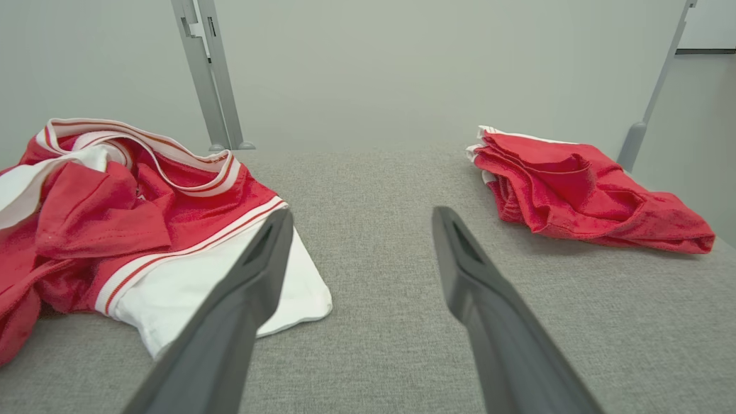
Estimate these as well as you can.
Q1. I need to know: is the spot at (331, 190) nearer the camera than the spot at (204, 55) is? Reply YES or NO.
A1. YES.

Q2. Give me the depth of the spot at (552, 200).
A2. 28.0 cm.

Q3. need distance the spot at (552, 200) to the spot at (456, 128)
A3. 57.2 cm.

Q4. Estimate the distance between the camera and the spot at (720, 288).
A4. 25.9 cm.

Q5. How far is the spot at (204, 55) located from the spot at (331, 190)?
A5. 52.6 cm.

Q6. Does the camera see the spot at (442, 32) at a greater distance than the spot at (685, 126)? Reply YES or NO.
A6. NO.

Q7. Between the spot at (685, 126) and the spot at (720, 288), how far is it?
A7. 231.5 cm.

